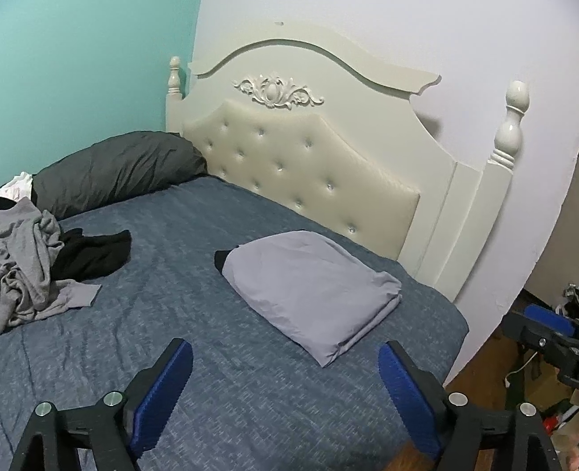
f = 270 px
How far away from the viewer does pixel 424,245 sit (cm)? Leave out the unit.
66.7

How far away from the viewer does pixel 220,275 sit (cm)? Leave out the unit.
64.5

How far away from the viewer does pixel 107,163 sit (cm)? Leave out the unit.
84.5

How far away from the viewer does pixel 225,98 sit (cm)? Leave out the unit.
95.3

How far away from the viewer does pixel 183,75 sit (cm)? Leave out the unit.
117.2

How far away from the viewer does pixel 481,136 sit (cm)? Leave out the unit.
54.4

